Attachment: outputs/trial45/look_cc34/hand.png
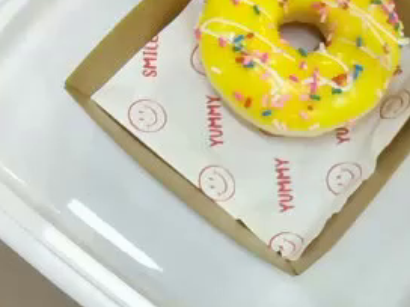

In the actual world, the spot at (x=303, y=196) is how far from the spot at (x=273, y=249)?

29 millimetres.

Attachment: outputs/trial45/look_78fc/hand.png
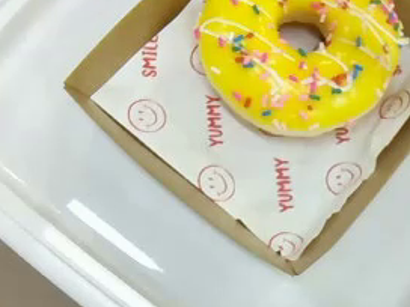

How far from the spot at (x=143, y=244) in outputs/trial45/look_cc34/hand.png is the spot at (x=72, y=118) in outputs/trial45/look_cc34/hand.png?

70 millimetres.

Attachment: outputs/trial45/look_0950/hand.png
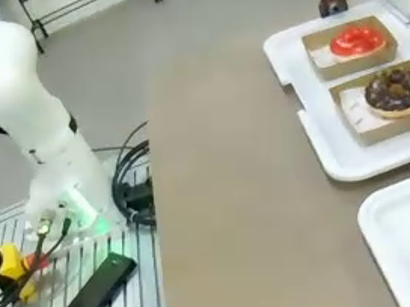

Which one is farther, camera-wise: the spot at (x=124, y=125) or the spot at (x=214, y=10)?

The spot at (x=214, y=10).

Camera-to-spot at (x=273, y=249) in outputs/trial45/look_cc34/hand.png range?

243 millimetres.

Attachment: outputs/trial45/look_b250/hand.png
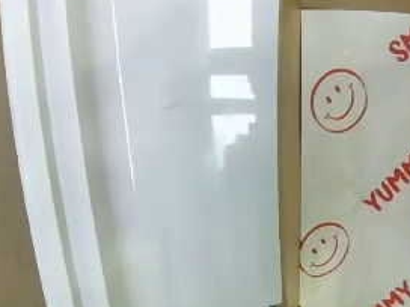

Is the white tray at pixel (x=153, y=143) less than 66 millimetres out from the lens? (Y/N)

N.

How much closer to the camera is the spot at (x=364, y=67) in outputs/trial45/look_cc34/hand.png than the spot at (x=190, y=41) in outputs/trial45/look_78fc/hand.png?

36 millimetres.

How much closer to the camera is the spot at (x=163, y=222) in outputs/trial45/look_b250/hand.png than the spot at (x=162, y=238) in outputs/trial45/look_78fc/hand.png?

79 millimetres.

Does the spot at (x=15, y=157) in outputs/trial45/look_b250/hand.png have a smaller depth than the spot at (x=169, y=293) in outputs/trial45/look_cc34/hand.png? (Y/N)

Y.

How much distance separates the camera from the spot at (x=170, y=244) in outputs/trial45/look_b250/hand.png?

168 millimetres.

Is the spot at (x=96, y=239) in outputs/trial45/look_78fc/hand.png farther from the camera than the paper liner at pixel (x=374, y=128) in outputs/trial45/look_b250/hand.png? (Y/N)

Y.

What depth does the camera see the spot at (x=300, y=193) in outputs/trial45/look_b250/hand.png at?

158 millimetres.

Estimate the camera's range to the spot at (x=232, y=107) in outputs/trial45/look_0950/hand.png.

927 millimetres.

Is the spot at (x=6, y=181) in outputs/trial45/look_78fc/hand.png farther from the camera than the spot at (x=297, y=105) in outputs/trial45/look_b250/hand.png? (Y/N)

Y.

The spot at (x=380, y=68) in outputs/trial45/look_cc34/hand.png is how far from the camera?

232 millimetres.

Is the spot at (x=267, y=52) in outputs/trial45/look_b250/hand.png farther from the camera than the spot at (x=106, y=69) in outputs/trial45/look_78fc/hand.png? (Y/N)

N.

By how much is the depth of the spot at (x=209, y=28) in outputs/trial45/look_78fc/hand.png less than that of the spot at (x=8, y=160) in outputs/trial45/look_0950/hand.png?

2855 millimetres.

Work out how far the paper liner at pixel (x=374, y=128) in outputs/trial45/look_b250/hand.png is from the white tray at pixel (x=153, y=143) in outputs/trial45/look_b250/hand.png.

65 millimetres.

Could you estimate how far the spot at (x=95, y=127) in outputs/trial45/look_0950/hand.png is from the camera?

2892 millimetres.

